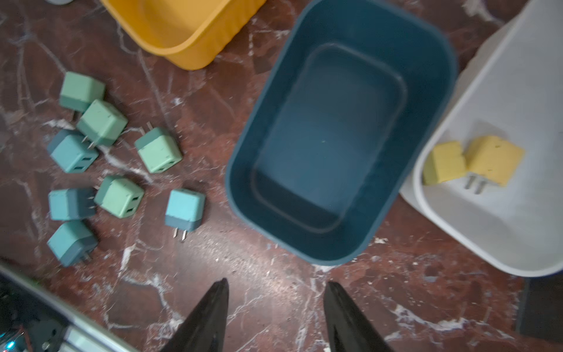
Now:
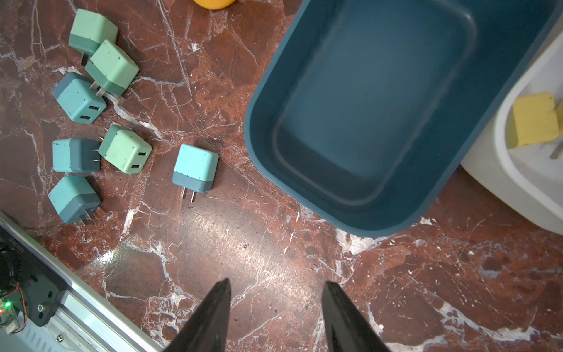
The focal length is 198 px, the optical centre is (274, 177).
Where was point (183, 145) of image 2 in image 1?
[173, 191]
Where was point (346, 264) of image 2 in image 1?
[318, 280]
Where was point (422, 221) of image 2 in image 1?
[376, 241]
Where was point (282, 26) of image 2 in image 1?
[253, 83]
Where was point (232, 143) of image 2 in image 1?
[216, 184]
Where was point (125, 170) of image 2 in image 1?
[121, 215]
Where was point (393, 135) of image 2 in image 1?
[349, 173]
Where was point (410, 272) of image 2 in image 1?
[370, 283]
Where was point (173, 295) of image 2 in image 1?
[172, 320]
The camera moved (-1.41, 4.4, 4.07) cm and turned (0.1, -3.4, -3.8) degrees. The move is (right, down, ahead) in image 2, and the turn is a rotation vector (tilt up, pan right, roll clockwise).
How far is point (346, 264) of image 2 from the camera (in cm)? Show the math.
In image 1: (318, 280)
Lens distortion: small, but non-square pixels can throw off triangulation
Estimated depth ≈ 22.6 cm
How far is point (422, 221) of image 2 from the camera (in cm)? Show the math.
In image 1: (376, 241)
Lens distortion: small
Without the rotation = (376, 241) rotated by (-0.1, 3.4, 3.8) degrees = (387, 251)
Shift in x = 387 - 422 = -35 px
Pixels from centre = 387 - 274 = 113 px
Depth = (focal length * move right - pixels from centre * move ahead) / shift = (198 * (-1.41) - 113 * 4.07) / (-35) = (-279.18 - 459.91) / (-35) = -739.09 / (-35) = 21.1 cm
